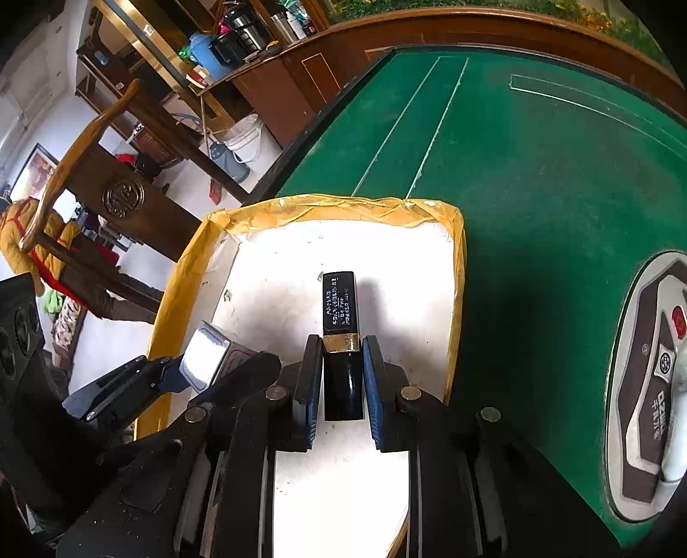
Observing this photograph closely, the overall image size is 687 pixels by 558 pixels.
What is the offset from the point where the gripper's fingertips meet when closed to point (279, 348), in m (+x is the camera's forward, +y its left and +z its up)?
(0.035, 0.040, -0.007)

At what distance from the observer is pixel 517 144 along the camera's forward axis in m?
0.165

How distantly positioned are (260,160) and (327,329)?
181.8cm

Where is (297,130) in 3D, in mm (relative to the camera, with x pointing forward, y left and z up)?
(1328, 239, 861)

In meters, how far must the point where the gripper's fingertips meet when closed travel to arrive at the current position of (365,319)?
0.028

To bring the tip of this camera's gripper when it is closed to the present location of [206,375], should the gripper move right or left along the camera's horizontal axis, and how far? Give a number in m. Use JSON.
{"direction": "left", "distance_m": 0.067}

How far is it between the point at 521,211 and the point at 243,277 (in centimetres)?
21.1

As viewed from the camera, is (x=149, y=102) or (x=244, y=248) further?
(x=149, y=102)

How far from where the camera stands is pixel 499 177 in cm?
16.0

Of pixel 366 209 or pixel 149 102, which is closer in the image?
pixel 366 209

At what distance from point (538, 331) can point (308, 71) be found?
132.1 centimetres

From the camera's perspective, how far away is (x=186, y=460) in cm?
4.7

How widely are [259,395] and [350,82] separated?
405mm

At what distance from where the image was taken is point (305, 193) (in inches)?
9.13

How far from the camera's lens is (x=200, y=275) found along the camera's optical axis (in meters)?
0.190

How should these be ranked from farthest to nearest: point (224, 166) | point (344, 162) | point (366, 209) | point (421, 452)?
point (224, 166) > point (344, 162) > point (366, 209) > point (421, 452)

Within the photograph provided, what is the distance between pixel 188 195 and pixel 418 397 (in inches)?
99.66

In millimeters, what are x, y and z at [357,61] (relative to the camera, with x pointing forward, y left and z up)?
(881, -80, 979)

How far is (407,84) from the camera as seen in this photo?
0.260 meters

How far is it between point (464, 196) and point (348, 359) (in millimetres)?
138

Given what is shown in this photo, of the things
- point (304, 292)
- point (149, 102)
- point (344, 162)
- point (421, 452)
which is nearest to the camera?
point (421, 452)

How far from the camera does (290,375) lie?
92mm

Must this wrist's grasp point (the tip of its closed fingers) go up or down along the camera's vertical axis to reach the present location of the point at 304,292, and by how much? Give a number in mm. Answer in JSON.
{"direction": "up", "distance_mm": 29}

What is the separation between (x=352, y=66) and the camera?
0.914 meters

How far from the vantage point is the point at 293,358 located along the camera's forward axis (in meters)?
0.157

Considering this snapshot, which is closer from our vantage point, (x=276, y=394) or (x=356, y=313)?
(x=276, y=394)

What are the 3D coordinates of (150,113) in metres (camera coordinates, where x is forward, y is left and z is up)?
(0.390, 0.425, 0.377)
